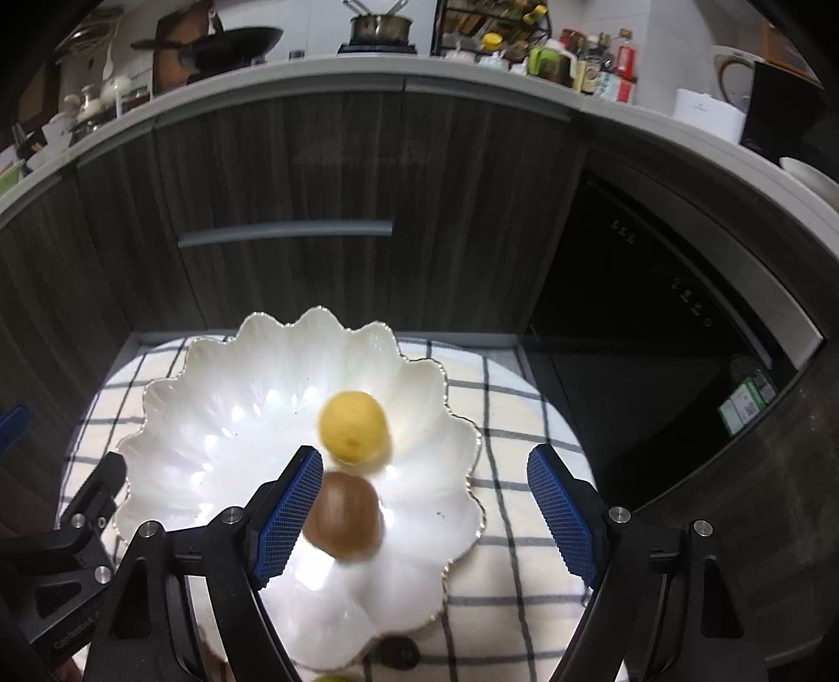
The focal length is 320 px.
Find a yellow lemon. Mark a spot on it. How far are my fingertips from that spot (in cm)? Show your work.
Where the fingertips would meet: pixel (427, 451), depth ≈ 12.9 cm
Yellow lemon: pixel (354, 425), depth ≈ 22.3 cm
Ahead = object depth - fingertip depth = 22.3 - 12.9 = 9.4 cm
Right of the fingertips ≈ -5.1 cm
Down from the fingertips ≈ 0.8 cm
Distance = √(ahead² + right² + down²) = √(9.4² + (-5.1)² + 0.8²) = 10.7 cm
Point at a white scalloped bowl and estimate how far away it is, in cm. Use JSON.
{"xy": [223, 427], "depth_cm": 25.6}
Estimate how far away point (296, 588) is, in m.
0.181
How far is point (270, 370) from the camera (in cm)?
28.3
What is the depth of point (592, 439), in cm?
59.4
